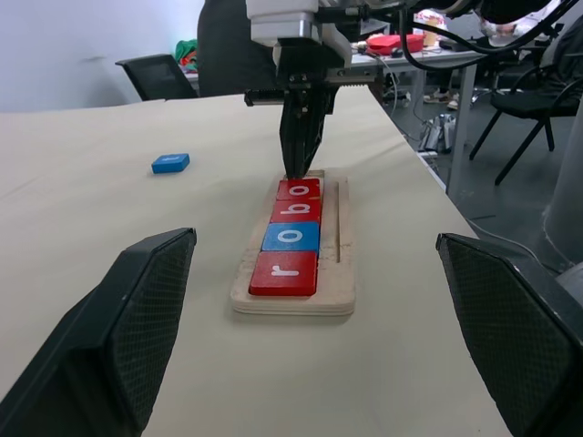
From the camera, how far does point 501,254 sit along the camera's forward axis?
0.075m

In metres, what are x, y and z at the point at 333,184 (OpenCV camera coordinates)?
(0.032, -0.028, 0.272)

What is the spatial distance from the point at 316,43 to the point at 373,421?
21.6 centimetres

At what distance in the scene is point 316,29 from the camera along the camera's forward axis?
22.1cm

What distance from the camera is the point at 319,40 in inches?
9.07

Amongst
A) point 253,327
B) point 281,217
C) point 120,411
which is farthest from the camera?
point 281,217

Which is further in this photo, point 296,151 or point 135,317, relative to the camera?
point 296,151

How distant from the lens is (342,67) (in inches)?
10.04

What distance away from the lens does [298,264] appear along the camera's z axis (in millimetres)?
183

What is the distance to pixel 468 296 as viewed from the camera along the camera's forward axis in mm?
86

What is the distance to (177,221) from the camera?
255 mm

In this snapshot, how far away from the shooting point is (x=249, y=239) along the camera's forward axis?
22.6 cm

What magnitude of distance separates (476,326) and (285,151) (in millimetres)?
216

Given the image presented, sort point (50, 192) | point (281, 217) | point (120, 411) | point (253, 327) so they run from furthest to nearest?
1. point (50, 192)
2. point (281, 217)
3. point (253, 327)
4. point (120, 411)

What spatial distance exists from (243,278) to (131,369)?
0.122 m

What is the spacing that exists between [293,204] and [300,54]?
104mm

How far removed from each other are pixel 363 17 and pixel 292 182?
11.9 cm

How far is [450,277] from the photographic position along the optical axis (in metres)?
0.097

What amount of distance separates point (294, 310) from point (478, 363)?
0.311 ft

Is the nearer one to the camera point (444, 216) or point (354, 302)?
point (354, 302)

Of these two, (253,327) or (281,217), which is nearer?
(253,327)

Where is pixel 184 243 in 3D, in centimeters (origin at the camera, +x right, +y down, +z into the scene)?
(-2.8, 0.6, 9.3)

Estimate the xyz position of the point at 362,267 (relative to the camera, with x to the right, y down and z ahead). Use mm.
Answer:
(37, 25, 191)
